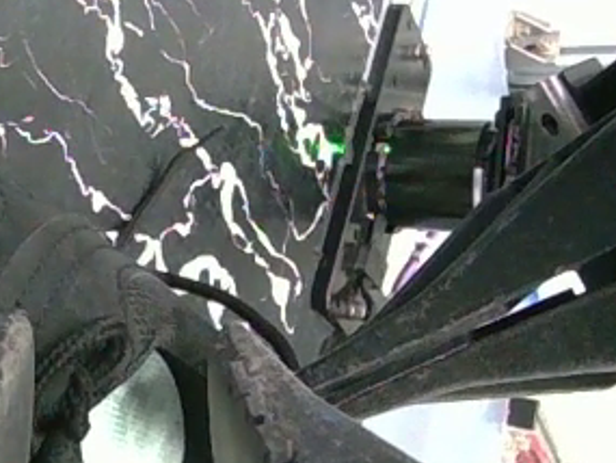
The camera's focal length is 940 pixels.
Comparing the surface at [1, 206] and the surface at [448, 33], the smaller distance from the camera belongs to the surface at [1, 206].
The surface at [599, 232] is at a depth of seventeen centimetres.
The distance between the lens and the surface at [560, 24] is eighty-seven centimetres.
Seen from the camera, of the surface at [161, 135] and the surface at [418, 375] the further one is the surface at [161, 135].
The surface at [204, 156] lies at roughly thirty-eight centimetres from the camera.
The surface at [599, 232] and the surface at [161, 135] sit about twenty-one centimetres from each other.
